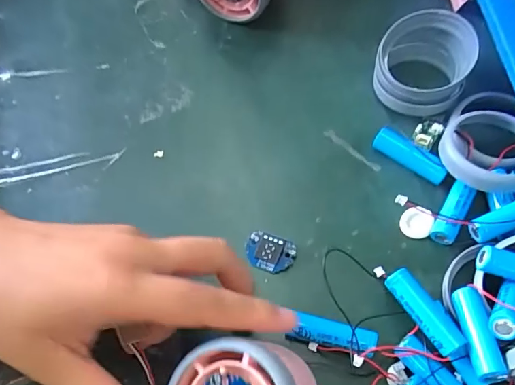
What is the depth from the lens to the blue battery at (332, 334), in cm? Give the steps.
Edge pixels: (296, 325), (377, 343)
Real span parallel to the image plane ≈ 4.4 cm
Apparent span = √((377 - 296)² + (343 - 325)²) = 83 px
Focal length ≈ 440 px
Depth = focal length · real span / apparent span = 440 · 4.4 / 83 = 23.3 cm
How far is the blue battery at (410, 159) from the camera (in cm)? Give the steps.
Edge pixels: (376, 134), (446, 176)
Real span parallel to the image plane ≈ 5.1 cm
Apparent span = √((446 - 376)² + (176 - 134)²) = 82 px
Depth = focal length · real span / apparent span = 440 · 5.1 / 82 = 27.4 cm
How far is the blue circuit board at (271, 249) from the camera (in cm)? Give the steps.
Edge pixels: (246, 244), (294, 262)
Real span parallel to the image plane ≈ 3.0 cm
Apparent span = √((294 - 246)² + (262 - 244)²) = 51 px
Depth = focal length · real span / apparent span = 440 · 3.0 / 51 = 25.9 cm
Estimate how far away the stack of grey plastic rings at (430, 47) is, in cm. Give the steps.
Edge pixels: (424, 9), (424, 117)
Real span parallel to the image plane ≈ 7.1 cm
Apparent span = 117 - 9 = 108 px
Depth = focal length · real span / apparent span = 440 · 7.1 / 108 = 28.9 cm
